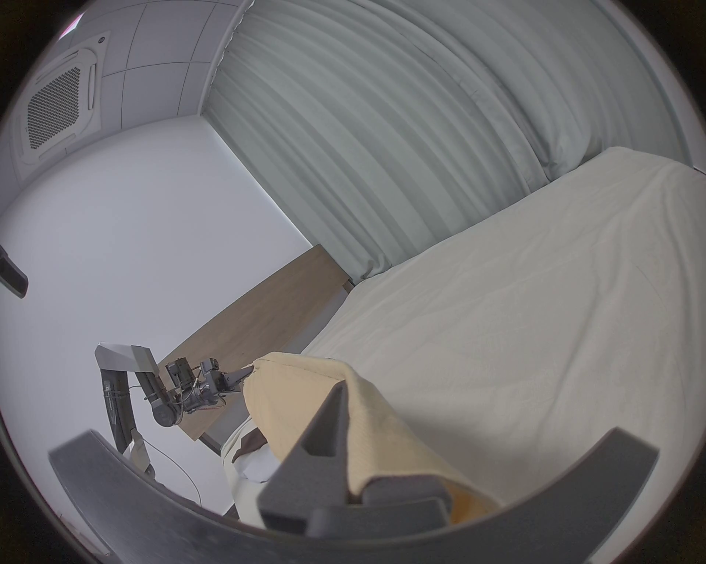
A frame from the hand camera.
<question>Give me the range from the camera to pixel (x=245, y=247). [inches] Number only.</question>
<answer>48.5</answer>
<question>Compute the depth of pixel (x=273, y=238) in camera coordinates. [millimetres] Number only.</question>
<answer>1400</answer>
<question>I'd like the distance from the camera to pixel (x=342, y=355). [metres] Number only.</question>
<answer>0.723</answer>
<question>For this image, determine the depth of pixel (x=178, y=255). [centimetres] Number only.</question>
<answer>92.6</answer>
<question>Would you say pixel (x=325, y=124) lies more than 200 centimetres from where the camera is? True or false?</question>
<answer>false</answer>
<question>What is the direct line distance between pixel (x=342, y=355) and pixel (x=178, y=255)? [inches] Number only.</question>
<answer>45.6</answer>
